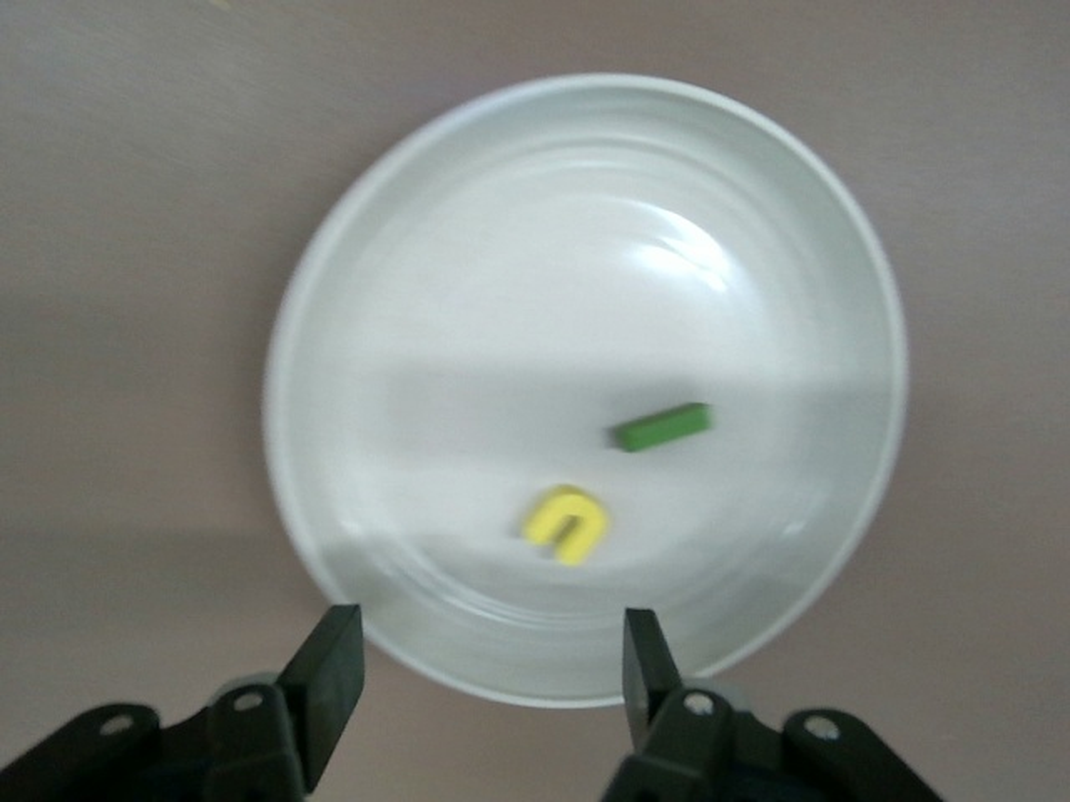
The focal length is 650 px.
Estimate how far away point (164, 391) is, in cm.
19.9
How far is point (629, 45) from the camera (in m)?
0.20
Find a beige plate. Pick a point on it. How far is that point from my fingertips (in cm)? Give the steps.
Where the fingertips would meet: at (496, 639), depth ≈ 16.4 cm
Beige plate: at (418, 268), depth ≈ 19.3 cm
Forward = object depth − fingertip depth = 19.3 − 16.4 = 2.9 cm
Right of the fingertips ≈ -2.5 cm
Down from the fingertips ≈ -10.0 cm
Straight-line distance = √(forward² + right² + down²) = √(2.9² + (-2.5)² + (-10.0)²) = 10.7 cm
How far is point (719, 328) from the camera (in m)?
0.22
